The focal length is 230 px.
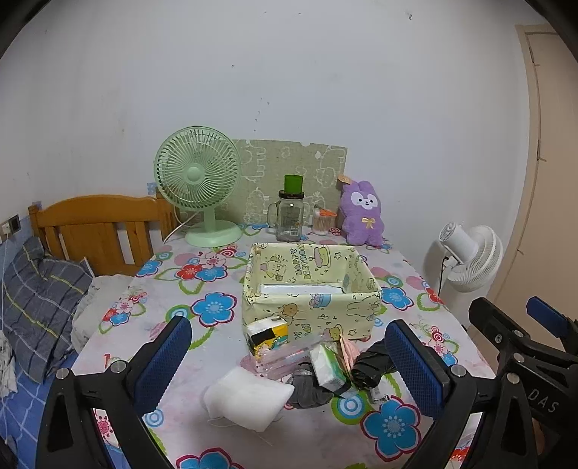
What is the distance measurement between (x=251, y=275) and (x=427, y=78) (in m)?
0.91

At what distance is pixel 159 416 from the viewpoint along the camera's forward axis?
183 millimetres

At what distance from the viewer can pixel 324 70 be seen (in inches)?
23.82

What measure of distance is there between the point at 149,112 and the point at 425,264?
1250 millimetres

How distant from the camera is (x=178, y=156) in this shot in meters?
0.47

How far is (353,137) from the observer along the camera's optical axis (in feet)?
2.30

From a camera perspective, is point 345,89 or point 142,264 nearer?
point 345,89

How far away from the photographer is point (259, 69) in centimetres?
59.3

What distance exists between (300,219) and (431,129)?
618 millimetres

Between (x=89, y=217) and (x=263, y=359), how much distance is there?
917 millimetres

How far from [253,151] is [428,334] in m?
0.68

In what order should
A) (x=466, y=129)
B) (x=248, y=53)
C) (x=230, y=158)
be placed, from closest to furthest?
(x=230, y=158) → (x=248, y=53) → (x=466, y=129)

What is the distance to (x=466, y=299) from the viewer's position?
1.04 m

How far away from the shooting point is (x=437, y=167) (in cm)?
74.6

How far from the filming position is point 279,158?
718mm

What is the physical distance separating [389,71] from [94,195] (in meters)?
1.17

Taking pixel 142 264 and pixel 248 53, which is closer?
pixel 248 53

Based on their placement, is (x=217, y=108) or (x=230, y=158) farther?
(x=217, y=108)

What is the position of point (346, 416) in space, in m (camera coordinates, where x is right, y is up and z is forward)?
(0.071, -0.221, 0.213)

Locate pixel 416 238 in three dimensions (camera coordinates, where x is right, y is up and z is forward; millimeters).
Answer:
(527, -10, 857)

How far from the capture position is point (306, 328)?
311mm

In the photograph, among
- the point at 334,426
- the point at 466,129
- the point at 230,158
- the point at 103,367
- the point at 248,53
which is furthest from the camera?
the point at 466,129

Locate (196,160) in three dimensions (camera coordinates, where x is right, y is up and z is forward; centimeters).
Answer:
(-20.8, 17.1, 47.9)
